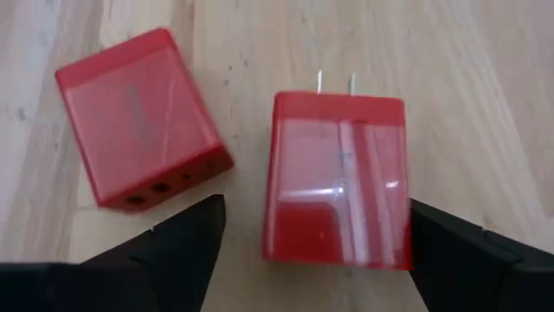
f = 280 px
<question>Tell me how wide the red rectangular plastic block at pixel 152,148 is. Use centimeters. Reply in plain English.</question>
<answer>It measures about 4.1 centimetres.</answer>
